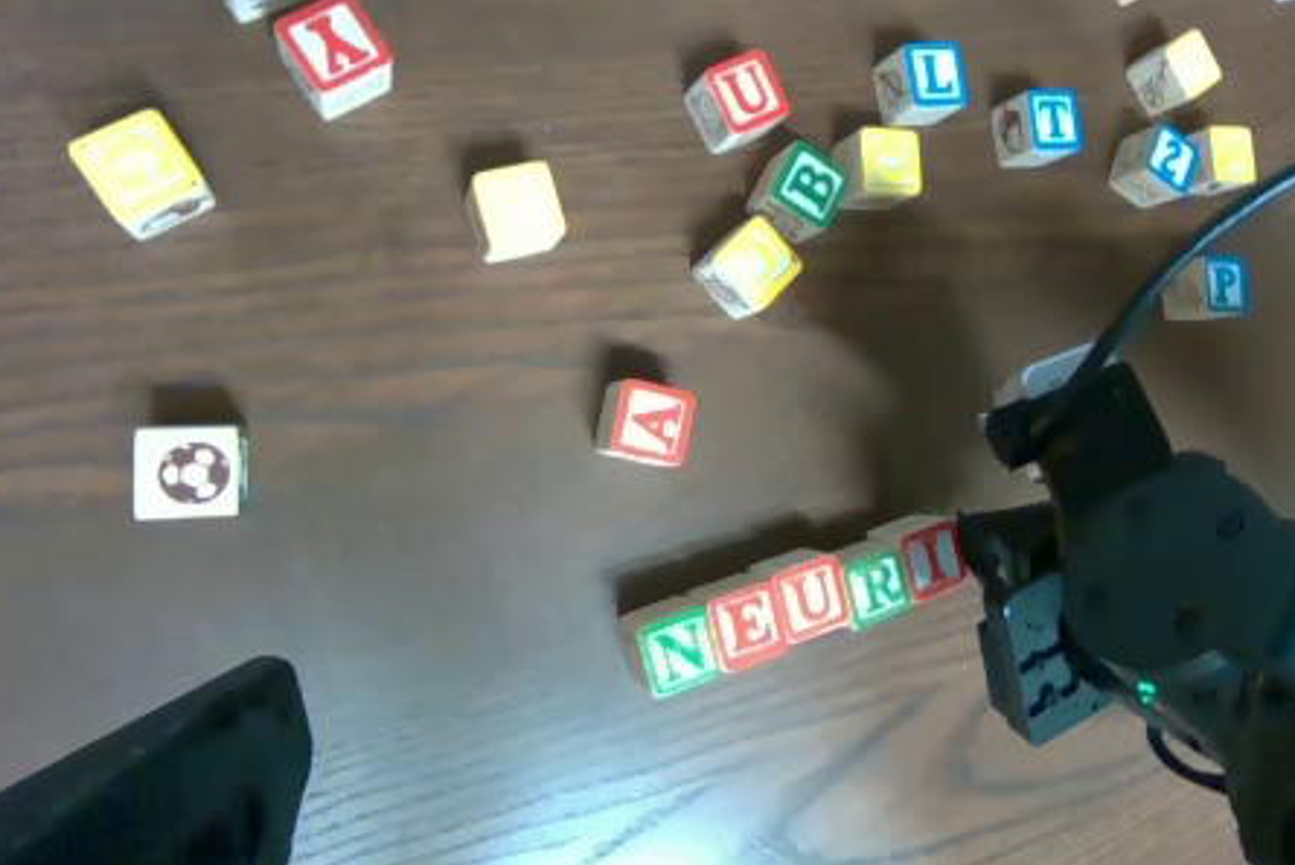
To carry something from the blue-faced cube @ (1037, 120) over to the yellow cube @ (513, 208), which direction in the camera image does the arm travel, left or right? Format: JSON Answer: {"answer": "left"}
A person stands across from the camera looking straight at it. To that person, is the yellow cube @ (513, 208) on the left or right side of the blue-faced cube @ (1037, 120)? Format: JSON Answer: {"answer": "right"}
